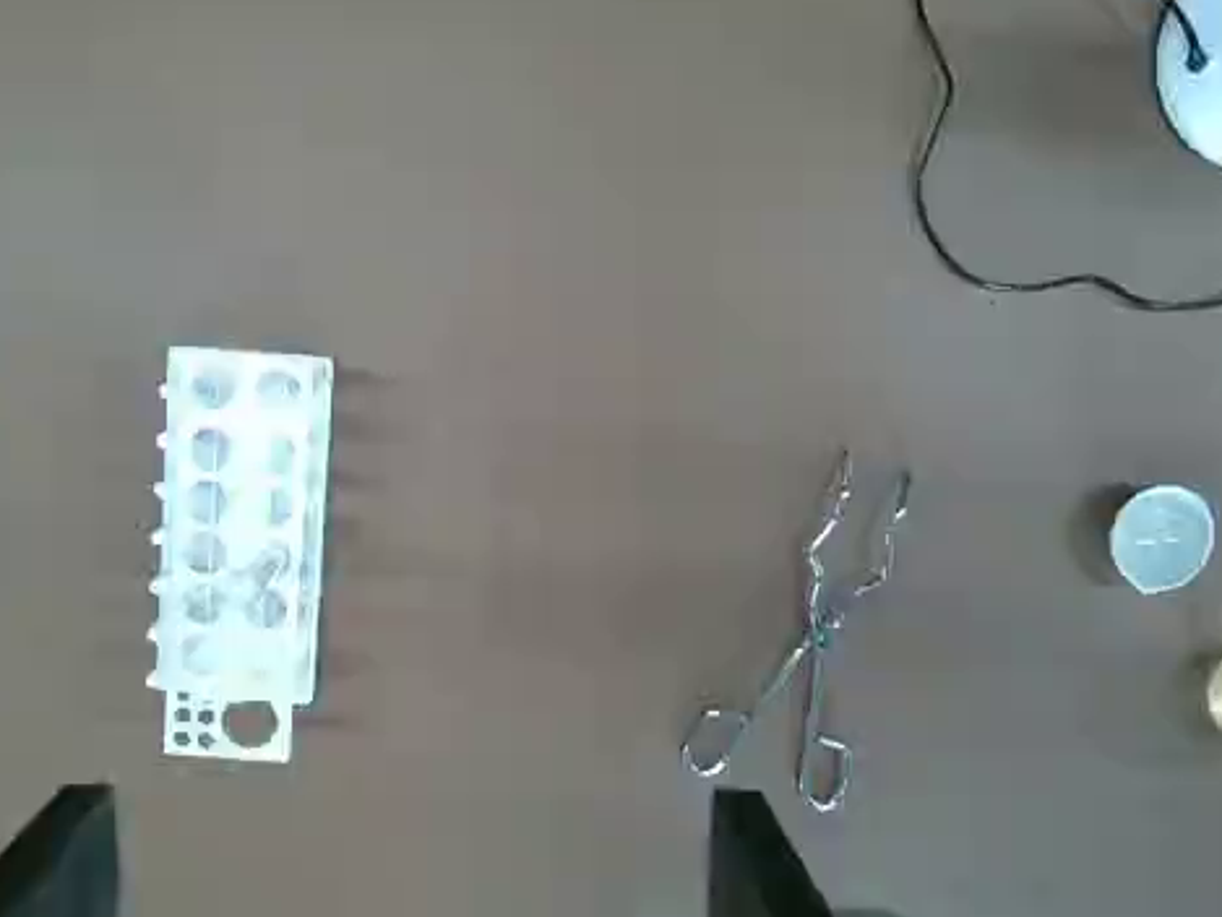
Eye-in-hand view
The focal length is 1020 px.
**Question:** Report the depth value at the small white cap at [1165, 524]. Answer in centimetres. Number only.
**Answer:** 63

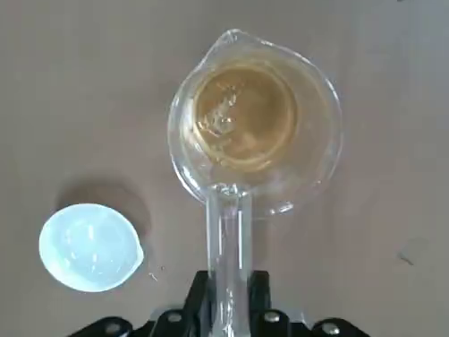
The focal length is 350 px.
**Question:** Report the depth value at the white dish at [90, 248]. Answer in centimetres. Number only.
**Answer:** 24

